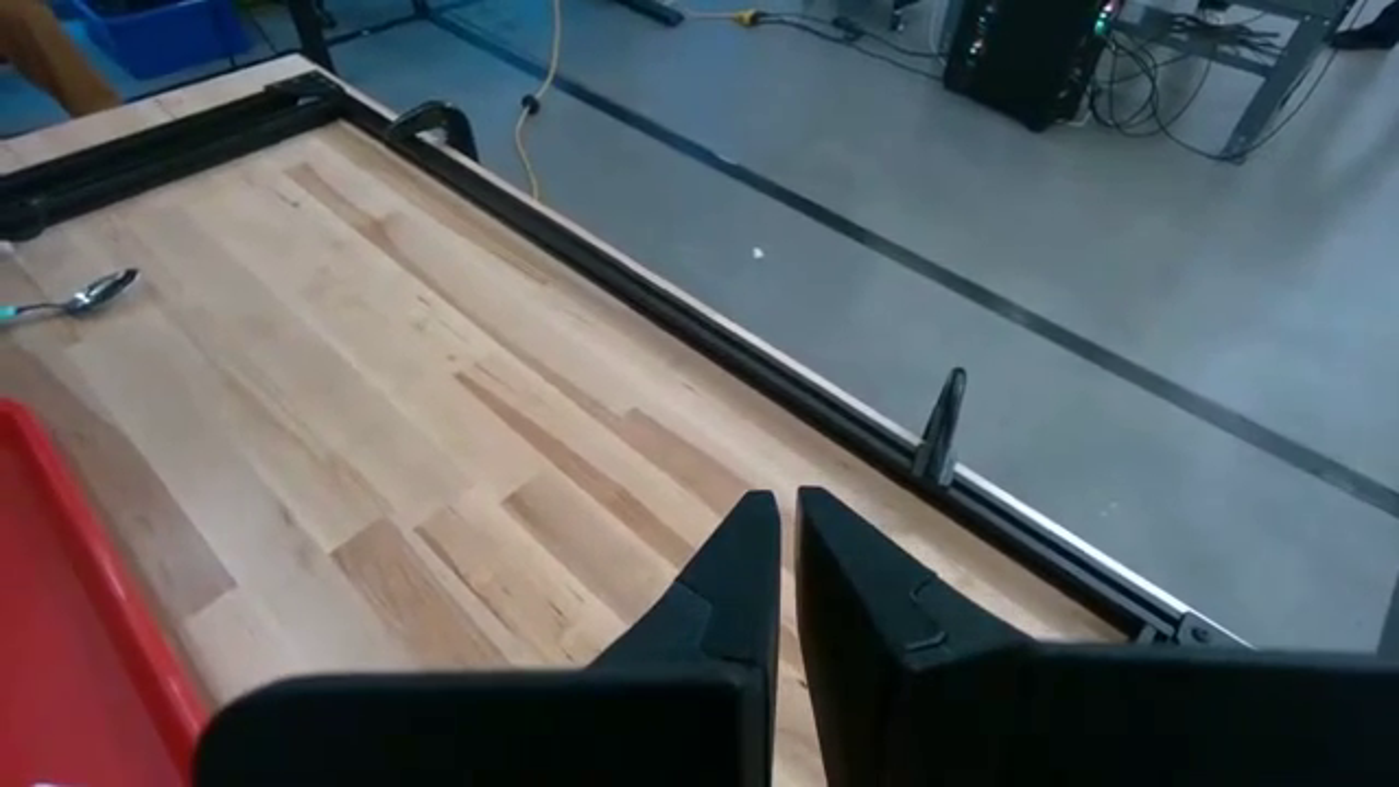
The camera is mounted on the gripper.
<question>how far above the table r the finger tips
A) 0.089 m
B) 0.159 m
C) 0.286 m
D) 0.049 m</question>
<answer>C</answer>
